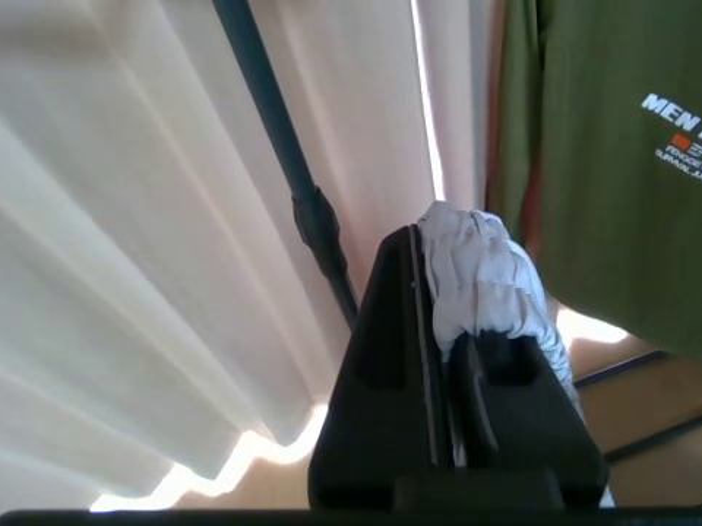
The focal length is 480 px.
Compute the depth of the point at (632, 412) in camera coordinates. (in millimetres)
980
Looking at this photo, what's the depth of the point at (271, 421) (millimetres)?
987
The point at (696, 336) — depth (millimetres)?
624
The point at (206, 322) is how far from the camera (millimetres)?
694
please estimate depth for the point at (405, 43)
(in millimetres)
433
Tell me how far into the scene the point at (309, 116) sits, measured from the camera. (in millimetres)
492
